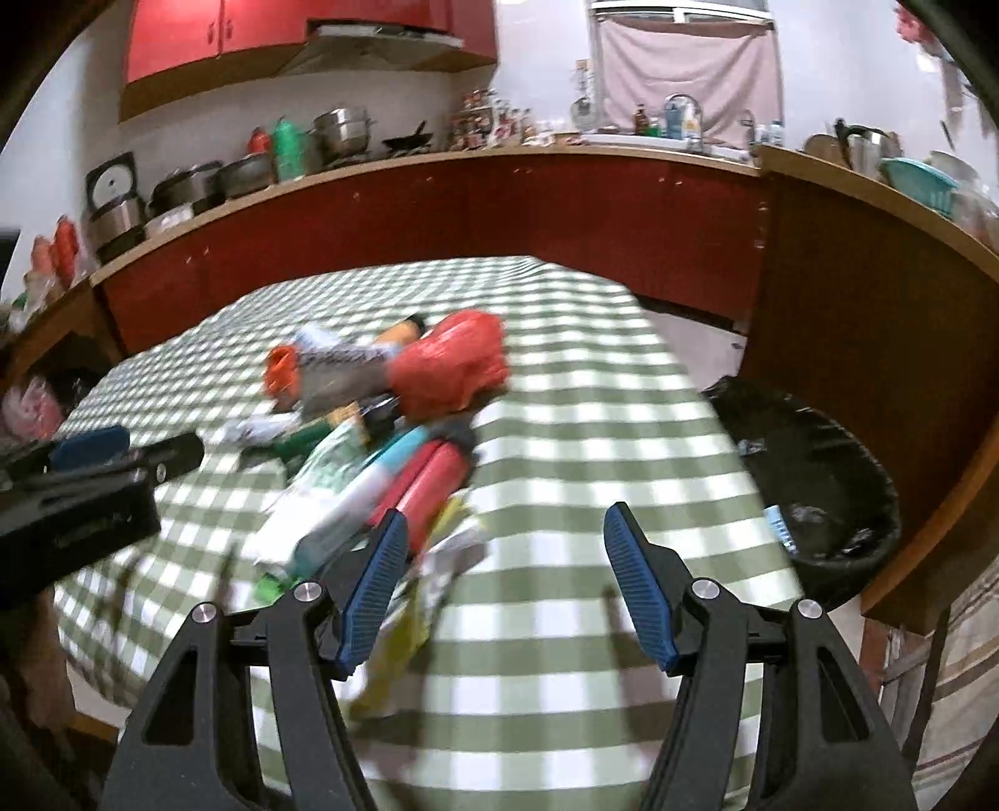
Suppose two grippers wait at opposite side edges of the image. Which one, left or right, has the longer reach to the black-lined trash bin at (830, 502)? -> Left.
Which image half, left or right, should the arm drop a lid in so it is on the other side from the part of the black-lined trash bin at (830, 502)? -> Left.
